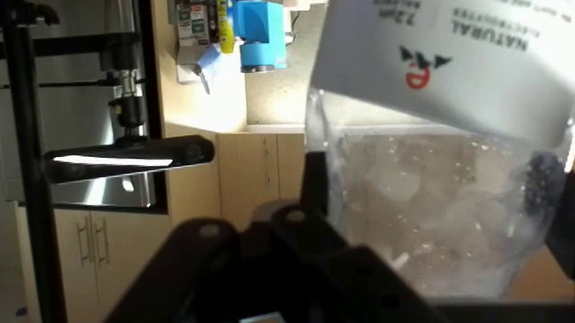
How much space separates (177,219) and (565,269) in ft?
7.518

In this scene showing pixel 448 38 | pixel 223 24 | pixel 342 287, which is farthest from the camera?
pixel 223 24

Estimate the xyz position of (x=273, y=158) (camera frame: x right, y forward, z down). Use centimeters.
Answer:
(-6.3, 249.5, -1.4)

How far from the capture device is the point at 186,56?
227.0 cm

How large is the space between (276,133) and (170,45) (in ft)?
1.965

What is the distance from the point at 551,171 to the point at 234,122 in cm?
259.7

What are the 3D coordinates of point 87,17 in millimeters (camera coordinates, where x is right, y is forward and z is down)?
(-836, 2327, -609)

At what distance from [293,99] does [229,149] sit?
409 millimetres

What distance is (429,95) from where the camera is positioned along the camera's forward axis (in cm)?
13.1

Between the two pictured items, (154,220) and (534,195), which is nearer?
(534,195)

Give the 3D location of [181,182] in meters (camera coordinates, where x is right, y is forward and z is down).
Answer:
(-0.449, 2.364, 0.087)

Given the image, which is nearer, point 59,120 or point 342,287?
point 342,287

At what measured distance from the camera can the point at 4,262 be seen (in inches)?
147.69

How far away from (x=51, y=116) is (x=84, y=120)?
0.579 ft

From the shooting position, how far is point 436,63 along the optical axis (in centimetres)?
12.9

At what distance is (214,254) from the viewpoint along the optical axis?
0.108m

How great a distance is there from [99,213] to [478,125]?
98.47 inches

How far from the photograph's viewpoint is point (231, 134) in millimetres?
2566

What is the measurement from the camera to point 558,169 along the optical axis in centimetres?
13.8

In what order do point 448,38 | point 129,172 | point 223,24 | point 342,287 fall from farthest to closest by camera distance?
point 223,24
point 129,172
point 448,38
point 342,287

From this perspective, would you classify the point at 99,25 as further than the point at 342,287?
Yes

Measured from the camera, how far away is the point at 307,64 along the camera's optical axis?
8.627ft

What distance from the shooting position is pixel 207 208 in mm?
2543
